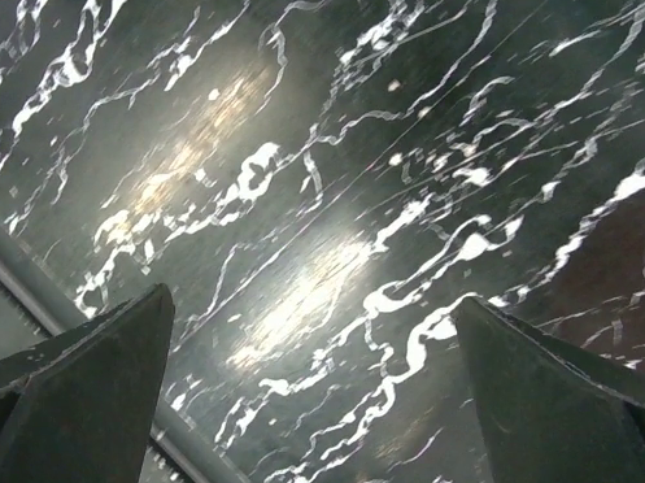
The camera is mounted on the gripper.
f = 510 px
Camera-to-surface at [618, 120] range?

32.5 cm

What is the Euclidean distance between the surface at [33, 378] and the surface at [168, 266]?

30.9 cm

Is the surface at [33, 378] out past 20 cm from the camera? Return a boolean.

False

What's the z-distance of the surface at [335, 278] from the camera?

36.7 cm

Find the depth of the surface at [369, 468].

38.5 cm

Tell me the distance between the camera and the surface at [168, 266].

38.4 cm

